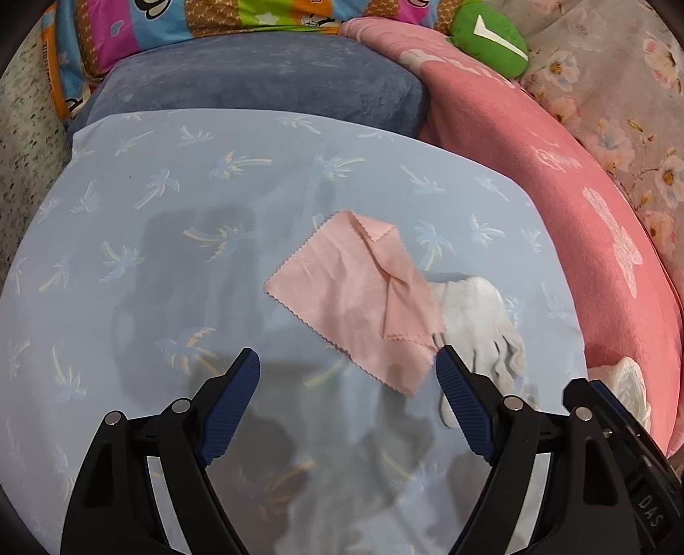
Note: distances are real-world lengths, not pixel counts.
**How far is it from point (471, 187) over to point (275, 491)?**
approx 34.7 cm

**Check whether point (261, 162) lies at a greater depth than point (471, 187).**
No.

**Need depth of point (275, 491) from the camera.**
I'd say 11.7 cm.

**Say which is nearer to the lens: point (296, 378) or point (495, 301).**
Should be point (296, 378).

